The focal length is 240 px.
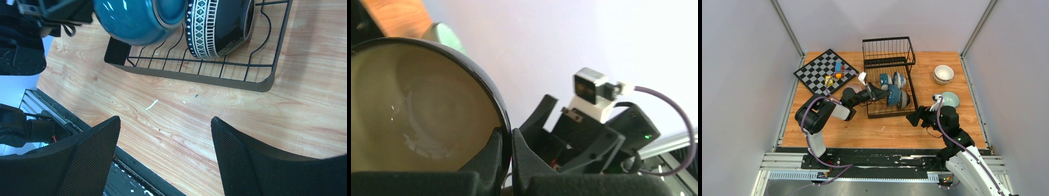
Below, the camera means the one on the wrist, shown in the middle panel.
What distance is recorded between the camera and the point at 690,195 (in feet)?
13.915

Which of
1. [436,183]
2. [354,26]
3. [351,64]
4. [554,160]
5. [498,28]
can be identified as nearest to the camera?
[436,183]

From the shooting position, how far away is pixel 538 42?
2.266 ft

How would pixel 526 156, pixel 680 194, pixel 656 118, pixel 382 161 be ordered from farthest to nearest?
pixel 680 194, pixel 656 118, pixel 382 161, pixel 526 156

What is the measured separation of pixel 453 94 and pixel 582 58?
593mm

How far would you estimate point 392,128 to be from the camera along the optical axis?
0.598 ft

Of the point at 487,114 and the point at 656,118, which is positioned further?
the point at 656,118

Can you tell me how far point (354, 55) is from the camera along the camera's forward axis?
0.139 m

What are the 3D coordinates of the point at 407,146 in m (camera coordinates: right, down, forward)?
(-0.096, 0.040, 0.186)

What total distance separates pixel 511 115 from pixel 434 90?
0.601 meters

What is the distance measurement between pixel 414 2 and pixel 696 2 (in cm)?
73.2

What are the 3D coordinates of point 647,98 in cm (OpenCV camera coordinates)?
(38.2, 0.1, 75.9)

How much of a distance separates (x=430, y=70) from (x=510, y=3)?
535mm

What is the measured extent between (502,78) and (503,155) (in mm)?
637

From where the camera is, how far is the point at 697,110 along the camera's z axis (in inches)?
31.19

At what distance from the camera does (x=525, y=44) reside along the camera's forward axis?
69.0 cm

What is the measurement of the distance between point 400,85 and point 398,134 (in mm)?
42

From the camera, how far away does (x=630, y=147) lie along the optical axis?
1.251 feet

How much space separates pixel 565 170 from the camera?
0.276 metres

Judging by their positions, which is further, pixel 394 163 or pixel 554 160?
pixel 554 160

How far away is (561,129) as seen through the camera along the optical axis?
357 millimetres

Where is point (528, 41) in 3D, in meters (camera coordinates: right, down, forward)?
(0.010, -0.162, 0.688)

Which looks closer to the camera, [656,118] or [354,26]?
[354,26]
